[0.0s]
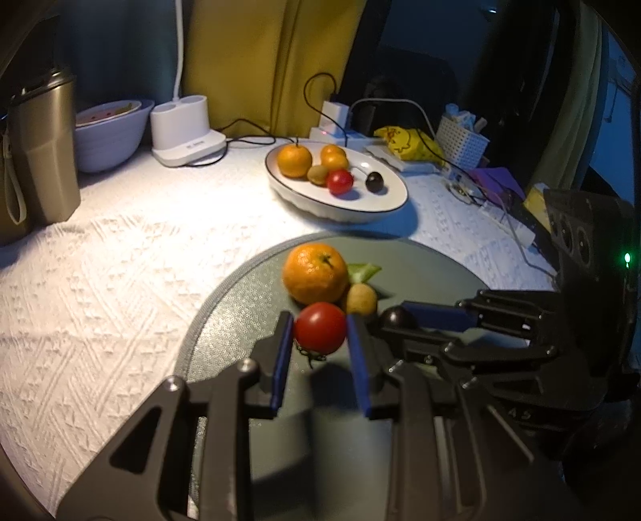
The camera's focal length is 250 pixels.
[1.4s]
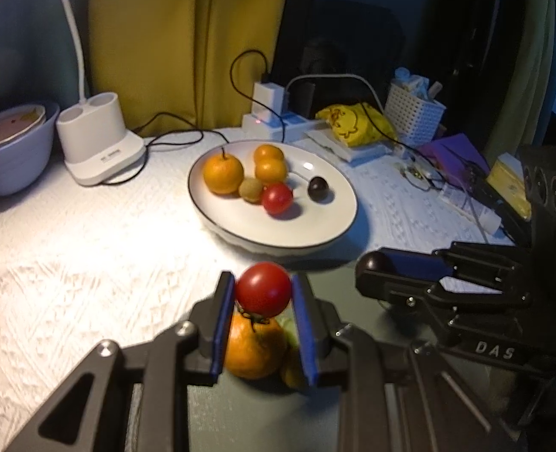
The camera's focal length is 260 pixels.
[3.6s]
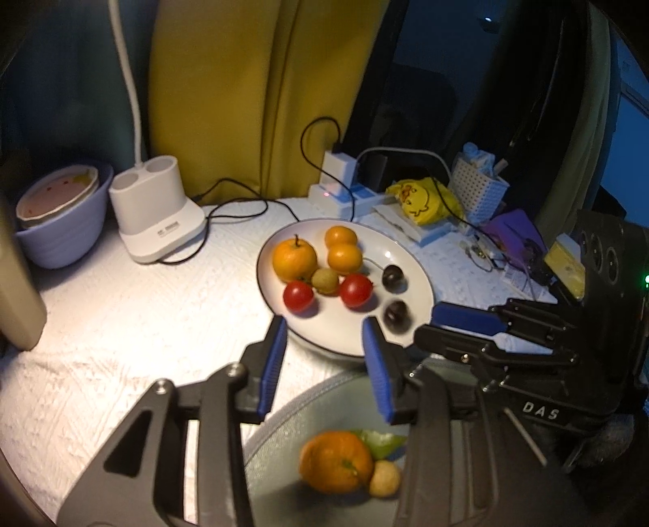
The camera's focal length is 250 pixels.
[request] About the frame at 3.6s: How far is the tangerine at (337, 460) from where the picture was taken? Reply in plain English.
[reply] Roughly 10.3 centimeters from the viewpoint.
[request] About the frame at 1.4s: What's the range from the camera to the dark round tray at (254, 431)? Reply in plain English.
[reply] Depth: 12.5 centimeters.
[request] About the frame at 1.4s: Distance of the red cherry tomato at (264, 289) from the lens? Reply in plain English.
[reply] Somewhere near 11.2 centimeters.
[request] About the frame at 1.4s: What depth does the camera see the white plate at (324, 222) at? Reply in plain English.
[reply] Approximately 26.9 centimeters.
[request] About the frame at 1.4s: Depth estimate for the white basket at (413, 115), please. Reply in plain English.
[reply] The white basket at (413, 115) sits about 42.2 centimeters away.
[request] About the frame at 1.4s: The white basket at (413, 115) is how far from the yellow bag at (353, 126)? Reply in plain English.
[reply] They're about 16.4 centimeters apart.
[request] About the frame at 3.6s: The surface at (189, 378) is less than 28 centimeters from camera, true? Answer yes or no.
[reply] Yes.
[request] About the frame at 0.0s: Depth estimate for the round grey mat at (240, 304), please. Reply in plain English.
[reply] 15.8 centimeters from the camera.
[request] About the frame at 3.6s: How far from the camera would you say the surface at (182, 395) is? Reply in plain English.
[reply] Depth: 6.6 centimeters.
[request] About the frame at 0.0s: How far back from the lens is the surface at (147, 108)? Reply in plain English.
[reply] I'd estimate 21.7 centimeters.
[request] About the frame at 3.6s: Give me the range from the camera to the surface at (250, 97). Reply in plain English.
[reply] It's roughly 22.5 centimeters from the lens.
